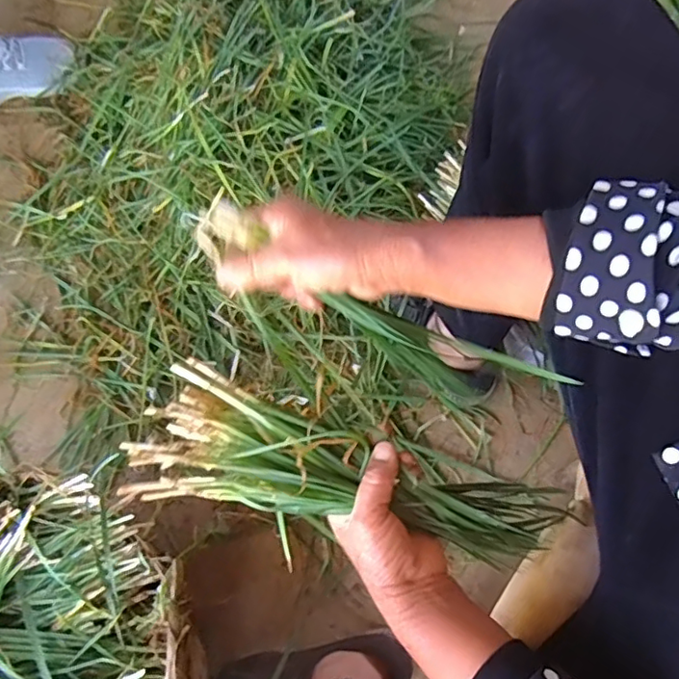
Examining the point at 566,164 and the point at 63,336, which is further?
the point at 63,336

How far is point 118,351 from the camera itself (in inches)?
32.28

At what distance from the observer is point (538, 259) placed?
0.34 metres

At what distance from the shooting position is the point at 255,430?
0.41 m

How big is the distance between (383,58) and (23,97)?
0.58 meters

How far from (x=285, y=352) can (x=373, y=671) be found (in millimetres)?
410

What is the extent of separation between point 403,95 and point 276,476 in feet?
2.25

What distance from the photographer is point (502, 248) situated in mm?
347

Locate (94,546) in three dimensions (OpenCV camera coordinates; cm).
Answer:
(-24.5, 20.9, 57.4)

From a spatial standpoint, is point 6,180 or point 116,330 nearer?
point 116,330

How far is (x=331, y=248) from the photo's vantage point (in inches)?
14.45

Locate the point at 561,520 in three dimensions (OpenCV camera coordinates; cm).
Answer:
(18.2, 14.8, 44.6)

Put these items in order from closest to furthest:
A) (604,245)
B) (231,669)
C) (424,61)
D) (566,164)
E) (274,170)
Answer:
1. (604,245)
2. (566,164)
3. (231,669)
4. (274,170)
5. (424,61)

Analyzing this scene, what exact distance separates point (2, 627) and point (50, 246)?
1.806 feet

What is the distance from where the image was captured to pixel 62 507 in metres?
0.60

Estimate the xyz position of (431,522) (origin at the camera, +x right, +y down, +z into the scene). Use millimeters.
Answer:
(70, 138, 417)

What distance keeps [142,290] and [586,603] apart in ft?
2.25

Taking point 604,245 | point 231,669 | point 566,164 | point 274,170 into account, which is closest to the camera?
point 604,245

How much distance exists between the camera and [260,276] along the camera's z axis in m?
0.40

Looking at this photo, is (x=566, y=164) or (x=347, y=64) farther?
(x=347, y=64)

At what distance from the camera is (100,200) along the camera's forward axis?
871mm

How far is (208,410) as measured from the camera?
0.42 m

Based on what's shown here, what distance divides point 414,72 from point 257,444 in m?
0.71
